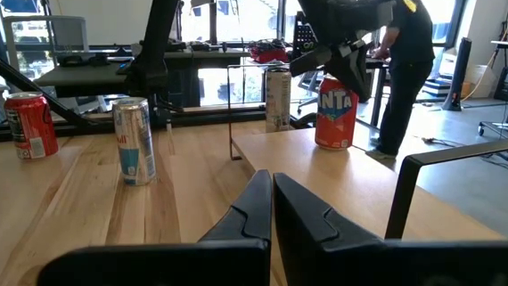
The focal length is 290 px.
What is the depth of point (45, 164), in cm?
53.4
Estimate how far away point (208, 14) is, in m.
1.572
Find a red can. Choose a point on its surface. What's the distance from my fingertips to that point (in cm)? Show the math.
Where the fingertips would meet: pixel (279, 184), depth ≈ 10.9 cm
Red can: pixel (28, 114), depth ≈ 51.1 cm
Ahead = object depth − fingertip depth = 51.1 − 10.9 = 40.2 cm
Right of the fingertips ≈ -40.8 cm
Down from the fingertips ≈ -5.6 cm
Total distance = √(ahead² + right² + down²) = √(40.2² + (-40.8)² + (-5.6)²) = 57.6 cm
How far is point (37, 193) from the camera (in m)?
0.440
